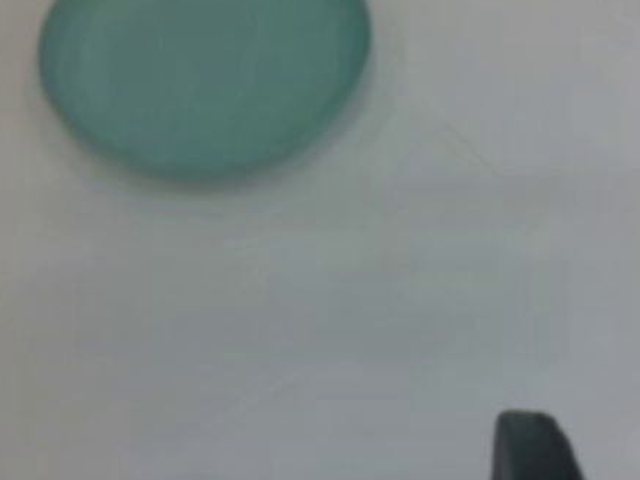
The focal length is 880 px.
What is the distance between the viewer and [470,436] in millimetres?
433

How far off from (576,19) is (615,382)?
243mm

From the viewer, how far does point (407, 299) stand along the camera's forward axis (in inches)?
18.56

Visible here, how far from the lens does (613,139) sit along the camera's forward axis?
1.706 feet

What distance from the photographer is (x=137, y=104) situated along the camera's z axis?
0.536 metres

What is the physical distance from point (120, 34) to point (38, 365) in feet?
0.732

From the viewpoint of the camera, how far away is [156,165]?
1.684 feet

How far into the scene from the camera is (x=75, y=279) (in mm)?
483

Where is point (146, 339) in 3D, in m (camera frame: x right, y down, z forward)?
(-0.091, 0.052, 0.465)

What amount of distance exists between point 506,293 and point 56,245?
0.248 m

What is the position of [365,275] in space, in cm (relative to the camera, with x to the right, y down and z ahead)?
(2.5, 1.9, 48.0)

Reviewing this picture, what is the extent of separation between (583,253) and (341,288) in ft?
0.433

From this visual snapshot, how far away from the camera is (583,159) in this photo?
20.19 inches

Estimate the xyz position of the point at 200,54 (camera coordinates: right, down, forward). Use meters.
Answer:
(-0.075, -0.116, 0.555)

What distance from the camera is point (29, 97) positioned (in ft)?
1.800

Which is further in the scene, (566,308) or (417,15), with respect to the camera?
(417,15)

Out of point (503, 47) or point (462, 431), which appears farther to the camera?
point (503, 47)

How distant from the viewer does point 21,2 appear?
589mm

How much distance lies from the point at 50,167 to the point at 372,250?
0.644ft

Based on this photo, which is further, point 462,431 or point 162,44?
point 162,44

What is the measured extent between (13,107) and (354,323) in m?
0.253
